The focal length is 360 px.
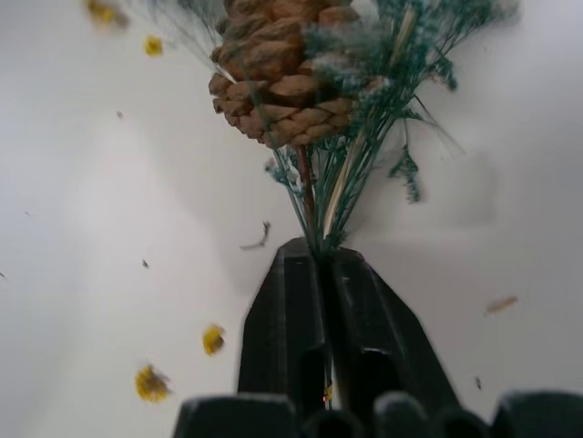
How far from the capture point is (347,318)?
6.8 centimetres

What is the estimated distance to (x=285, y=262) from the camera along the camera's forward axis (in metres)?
0.09

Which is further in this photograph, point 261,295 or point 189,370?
point 189,370

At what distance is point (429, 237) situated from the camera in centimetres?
10.9

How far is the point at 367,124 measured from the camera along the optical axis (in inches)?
3.35

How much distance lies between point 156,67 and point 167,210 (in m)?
0.04

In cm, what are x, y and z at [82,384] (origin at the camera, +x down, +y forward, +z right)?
(5.4, 11.5, -6.7)

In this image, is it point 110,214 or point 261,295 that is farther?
point 110,214

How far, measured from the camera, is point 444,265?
0.11m

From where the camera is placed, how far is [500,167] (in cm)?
11.0

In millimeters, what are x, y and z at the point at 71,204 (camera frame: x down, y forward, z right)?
(-4, 113, -69)

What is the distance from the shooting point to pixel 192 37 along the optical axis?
0.363 ft

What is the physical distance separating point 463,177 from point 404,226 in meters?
0.02

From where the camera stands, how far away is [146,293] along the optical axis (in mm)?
114

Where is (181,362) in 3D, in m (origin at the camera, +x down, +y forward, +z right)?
(0.047, 0.116, -0.035)

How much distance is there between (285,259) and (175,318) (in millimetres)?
50

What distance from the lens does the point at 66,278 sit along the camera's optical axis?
0.11m

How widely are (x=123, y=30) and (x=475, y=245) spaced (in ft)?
0.42

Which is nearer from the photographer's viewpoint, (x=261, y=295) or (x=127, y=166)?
(x=261, y=295)

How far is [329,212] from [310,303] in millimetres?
31
